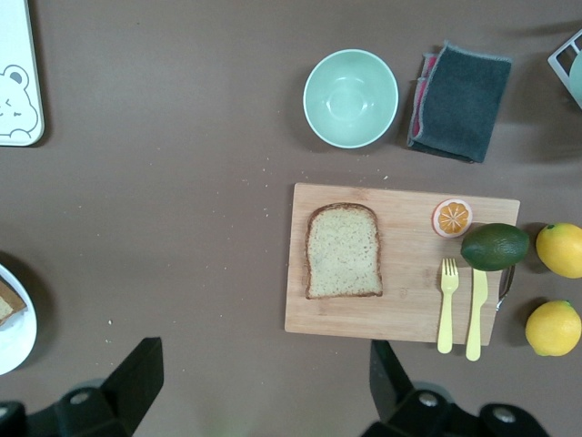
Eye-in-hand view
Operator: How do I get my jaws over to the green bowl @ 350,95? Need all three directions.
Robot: It's 9.2 centimeters to the right, 19.1 centimeters up and 33.5 centimeters forward.
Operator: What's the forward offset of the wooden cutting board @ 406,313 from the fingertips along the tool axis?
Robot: 37.0 centimeters more.
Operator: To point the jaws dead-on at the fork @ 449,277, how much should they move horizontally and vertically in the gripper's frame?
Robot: Aligning the claw with the fork @ 449,277 in the gripper's own frame takes 24.6 centimeters to the right and 6.6 centimeters down.
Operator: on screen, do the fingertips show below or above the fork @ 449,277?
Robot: The fingertips appear below the fork @ 449,277 in the image.
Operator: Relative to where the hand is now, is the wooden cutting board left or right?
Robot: For the wooden cutting board, it's right.
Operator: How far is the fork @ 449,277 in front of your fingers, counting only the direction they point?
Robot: Approximately 34.9 centimeters.
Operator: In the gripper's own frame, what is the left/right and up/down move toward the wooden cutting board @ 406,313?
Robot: To center the wooden cutting board @ 406,313 on the tool axis, the gripper moves 19.2 centimeters to the right and 13.0 centimeters down.
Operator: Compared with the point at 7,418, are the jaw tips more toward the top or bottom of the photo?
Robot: The jaw tips are closer to the top edge than the point at 7,418.
